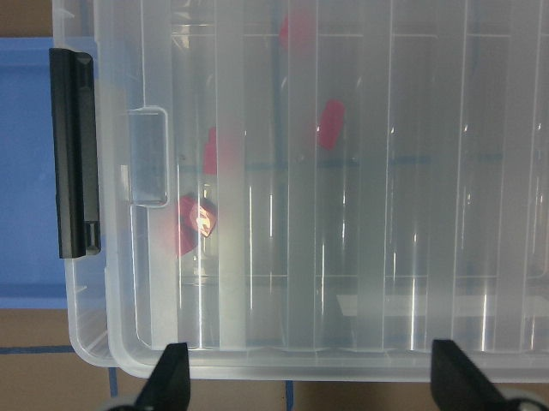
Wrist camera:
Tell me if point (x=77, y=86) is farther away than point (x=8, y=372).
No.

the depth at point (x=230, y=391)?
Around 52.0 cm.

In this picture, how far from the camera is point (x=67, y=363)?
Around 52.1 cm.

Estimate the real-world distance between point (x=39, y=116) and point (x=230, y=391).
Around 42.2 cm.

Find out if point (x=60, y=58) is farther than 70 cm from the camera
No.

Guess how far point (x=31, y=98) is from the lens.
Around 49.0 cm.

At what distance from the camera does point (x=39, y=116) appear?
Around 49.2 cm.

